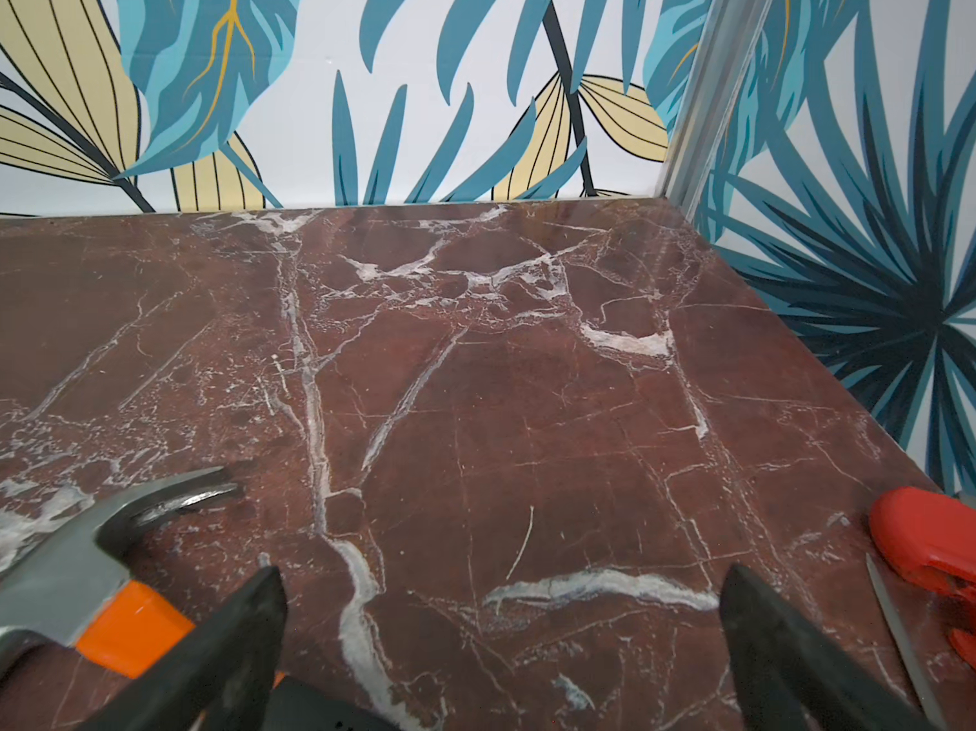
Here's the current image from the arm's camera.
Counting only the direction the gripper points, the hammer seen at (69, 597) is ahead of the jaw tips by 3.8 centimetres.
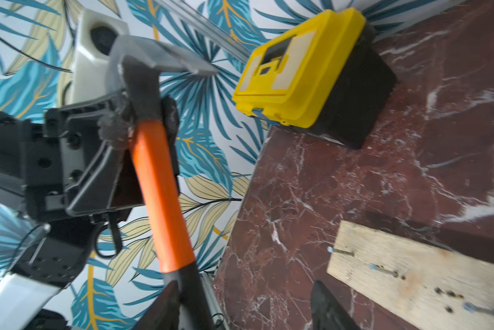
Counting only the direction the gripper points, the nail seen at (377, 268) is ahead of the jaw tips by 12.5 centimetres.
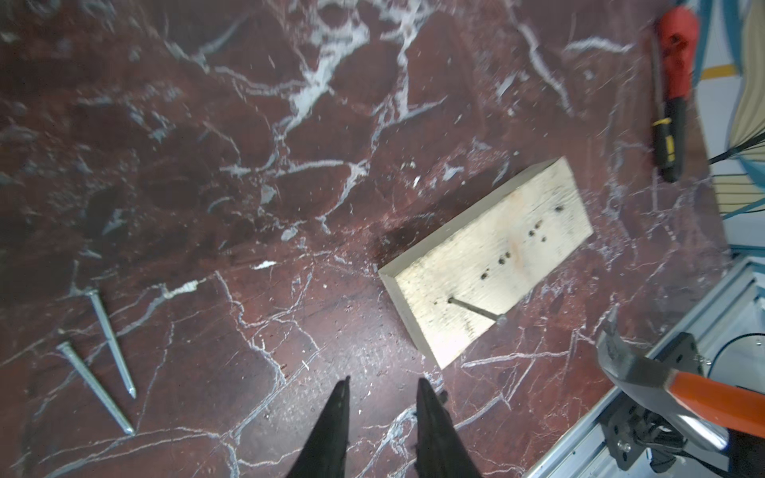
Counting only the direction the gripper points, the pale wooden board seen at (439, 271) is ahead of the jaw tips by 11.1 centimetres.
